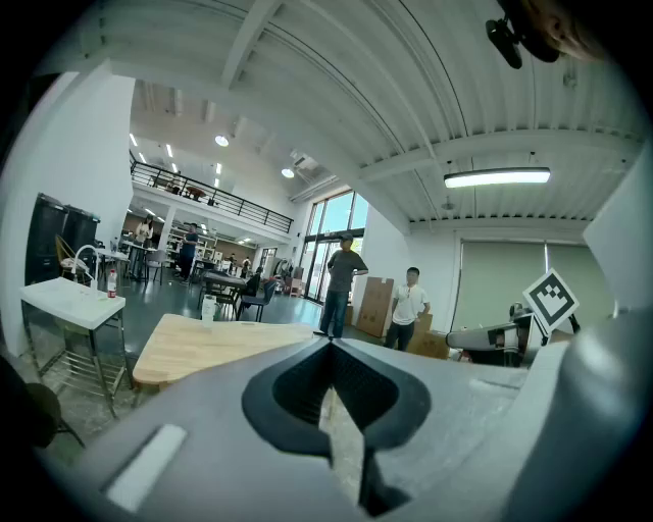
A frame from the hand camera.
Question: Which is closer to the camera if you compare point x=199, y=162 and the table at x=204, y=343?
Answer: table at x=204, y=343

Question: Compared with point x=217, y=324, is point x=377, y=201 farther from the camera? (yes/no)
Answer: yes

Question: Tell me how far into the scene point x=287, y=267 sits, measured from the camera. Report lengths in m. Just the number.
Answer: 6.11

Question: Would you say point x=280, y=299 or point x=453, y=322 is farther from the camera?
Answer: point x=280, y=299

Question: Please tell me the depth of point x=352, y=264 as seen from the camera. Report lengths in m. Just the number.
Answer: 2.34

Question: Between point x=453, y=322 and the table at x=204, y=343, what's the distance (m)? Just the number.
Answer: 3.51

